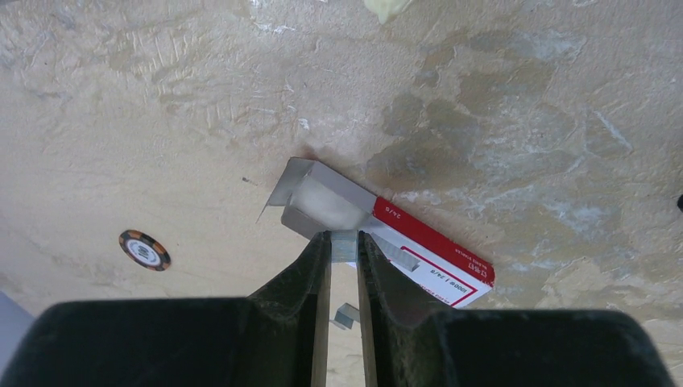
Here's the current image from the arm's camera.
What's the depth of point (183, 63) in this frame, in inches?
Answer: It's roughly 5.8 in from the lens.
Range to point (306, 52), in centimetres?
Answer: Approximately 13.1 cm.
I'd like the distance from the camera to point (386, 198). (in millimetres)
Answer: Approximately 164 mm.
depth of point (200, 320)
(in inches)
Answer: Close to 1.3 in.
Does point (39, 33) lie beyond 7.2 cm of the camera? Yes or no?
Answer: Yes
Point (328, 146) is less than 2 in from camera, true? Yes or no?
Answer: No
